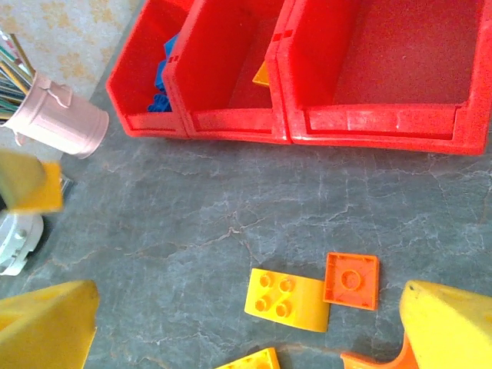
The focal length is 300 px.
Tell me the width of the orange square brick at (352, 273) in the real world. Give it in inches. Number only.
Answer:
1.3
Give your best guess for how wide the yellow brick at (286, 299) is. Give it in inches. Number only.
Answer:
1.2
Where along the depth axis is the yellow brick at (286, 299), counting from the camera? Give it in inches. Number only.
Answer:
7.9
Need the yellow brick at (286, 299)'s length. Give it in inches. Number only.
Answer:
2.3
